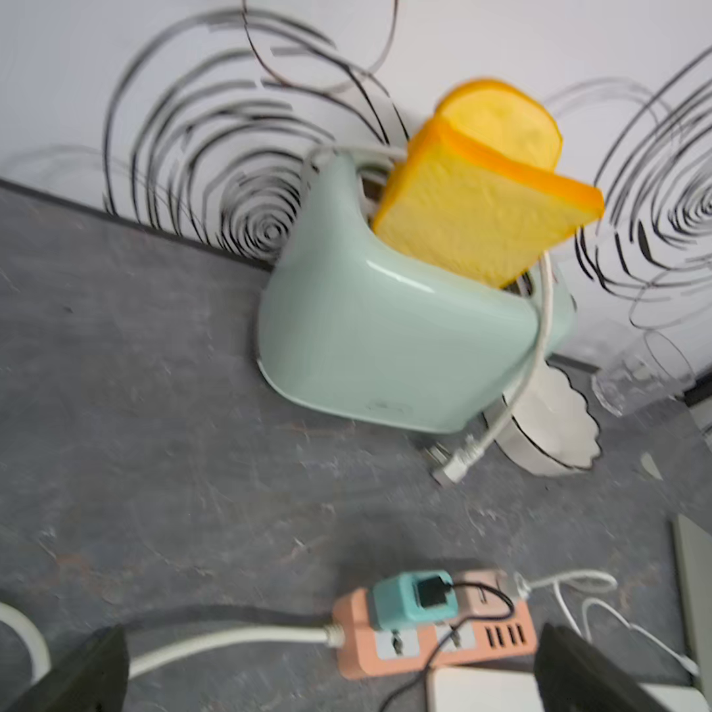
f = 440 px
Give the 3D distance separating the peach power strip @ [379, 653] and the teal charger @ [409, 601]. In millimeters, please. 52
How far does the teal charger @ [409, 601] extend at its longest (millimeters)? 55
